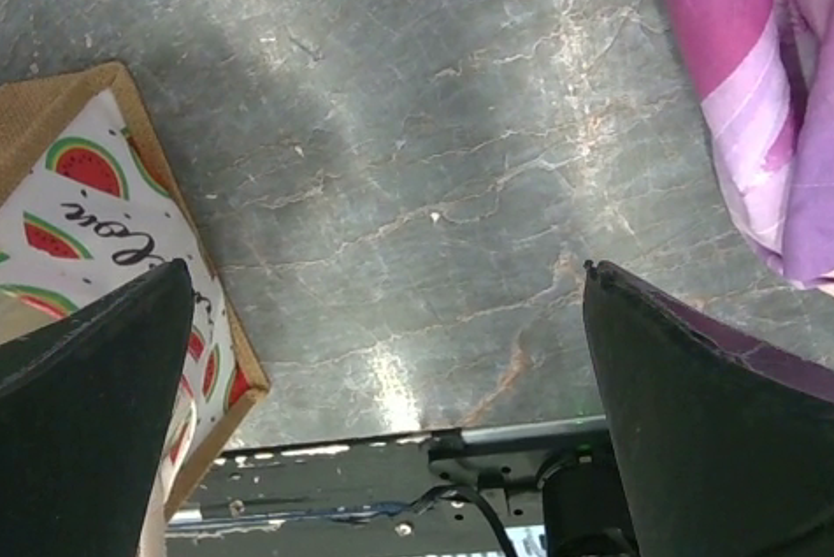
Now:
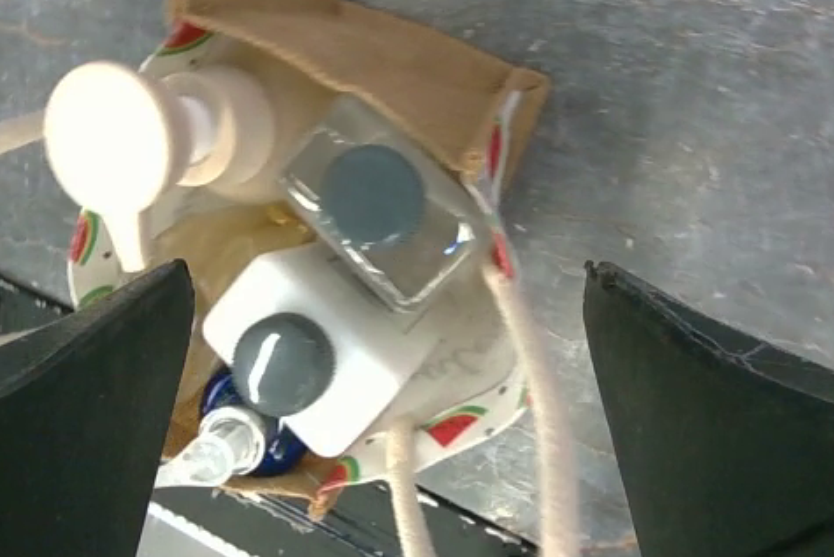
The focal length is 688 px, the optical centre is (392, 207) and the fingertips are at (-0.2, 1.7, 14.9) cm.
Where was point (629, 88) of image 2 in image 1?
[185, 22]
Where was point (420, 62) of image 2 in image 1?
out of view
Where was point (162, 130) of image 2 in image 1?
out of view
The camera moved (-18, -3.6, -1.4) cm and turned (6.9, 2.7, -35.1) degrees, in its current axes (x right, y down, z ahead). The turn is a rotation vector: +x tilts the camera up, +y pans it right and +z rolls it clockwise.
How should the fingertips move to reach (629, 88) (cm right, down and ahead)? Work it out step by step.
Match in image 1: (185, 22)
Lens distortion: small
Corrected for the turn = (185, 22) rotated by (-6.9, -2.7, 35.1) degrees = (276, 10)
Disparity in x = 276 − 629 = -353 px
Pixels from centre = 276 − 392 = -116 px
Depth = (focal length × move right − pixels from centre × move ahead) / disparity = (688 × (-18) − (-116) × (-1.4)) / (-353) = (-12384 − 162.4) / (-353) = -12546.4 / (-353) = 35.5 cm
Right of the camera = (x − centre x) × depth / focal length = (629 − 392) × 35.5 / 688 = 12.2 cm
Down from the camera = (y − centre y) × depth / focal length = (88 − 207) × 35.5 / 688 = -6.1 cm
Offset = (right, down, depth) − fingertips = (12.2, -6.1, 35.5) − (-0.2, 1.7, 14.9) = (12.4, -7.8, 20.6) cm
Would the fingertips close on that exact spot? no
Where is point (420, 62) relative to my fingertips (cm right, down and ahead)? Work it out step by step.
Match in image 1: out of view, so can't triangulate
Estimated depth ≈ 33.2 cm
Right of the camera = (x − centre x) × depth / focal length = (420 − 392) × 33.2 / 688 = 1.4 cm
Down from the camera = (y − centre y) × depth / focal length = (62 − 207) × 33.2 / 688 = -7.0 cm
Offset = (right, down, depth) − fingertips = (1.4, -7.0, 33.2) − (-0.2, 1.7, 14.9) = (1.6, -8.7, 18.3) cm
Would the fingertips close on that exact spot? no
